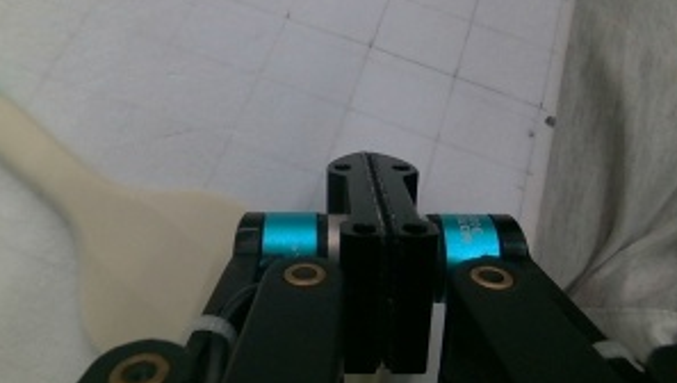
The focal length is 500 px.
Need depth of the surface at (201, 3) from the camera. The depth is 5.1 in.
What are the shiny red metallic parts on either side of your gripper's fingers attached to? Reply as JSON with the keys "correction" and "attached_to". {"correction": "The shiny metallic parts are blue, not red.", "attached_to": "the black gripper"}
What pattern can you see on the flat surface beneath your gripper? The surface is marked with a grid of thin, dark lines.
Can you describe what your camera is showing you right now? My black gripper, with its shiny blue parts, is closed above a white surface marked with grid lines. A cream-coloured, spatula-like utensil lies on the left, partly hidden by the gripper. Grey, wrinkled fabric runs along the right side.
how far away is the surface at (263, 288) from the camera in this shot It's roughly 2.6 in from the lens.
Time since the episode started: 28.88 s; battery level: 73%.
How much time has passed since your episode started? 28.88 s
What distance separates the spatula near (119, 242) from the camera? Somewhere near 4.2 in.
